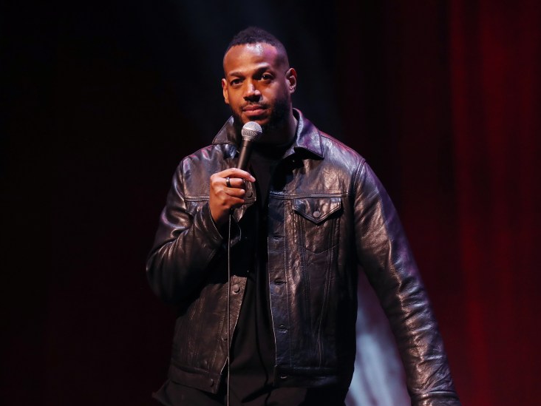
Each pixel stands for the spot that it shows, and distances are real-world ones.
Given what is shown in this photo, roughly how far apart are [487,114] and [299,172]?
6.87 ft

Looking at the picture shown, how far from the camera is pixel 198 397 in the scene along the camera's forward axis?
4.30m

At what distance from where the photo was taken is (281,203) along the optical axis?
4625 mm

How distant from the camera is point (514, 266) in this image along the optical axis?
650 cm

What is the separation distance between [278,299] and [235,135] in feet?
2.40

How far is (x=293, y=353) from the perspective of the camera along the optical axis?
167 inches

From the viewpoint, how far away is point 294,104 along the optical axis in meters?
7.19

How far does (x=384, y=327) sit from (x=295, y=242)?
8.05 feet

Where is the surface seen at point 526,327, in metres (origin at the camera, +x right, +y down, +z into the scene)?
(1.01, 0.49, 6.41)

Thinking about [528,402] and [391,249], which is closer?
[391,249]

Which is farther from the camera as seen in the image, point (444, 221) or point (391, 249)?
point (444, 221)

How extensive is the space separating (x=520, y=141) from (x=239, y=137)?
1.99 meters

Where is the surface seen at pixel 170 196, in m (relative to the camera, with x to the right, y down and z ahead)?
(-0.30, -0.02, 4.90)

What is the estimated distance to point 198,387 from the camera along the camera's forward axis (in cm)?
430

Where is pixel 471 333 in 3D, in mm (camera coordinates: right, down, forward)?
(821, 531, 6606)

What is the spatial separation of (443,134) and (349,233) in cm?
225

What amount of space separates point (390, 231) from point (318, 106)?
2.61 metres

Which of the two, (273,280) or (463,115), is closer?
(273,280)

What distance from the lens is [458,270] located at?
669cm

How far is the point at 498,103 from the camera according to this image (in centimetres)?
666

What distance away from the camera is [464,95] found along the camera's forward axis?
6755 millimetres
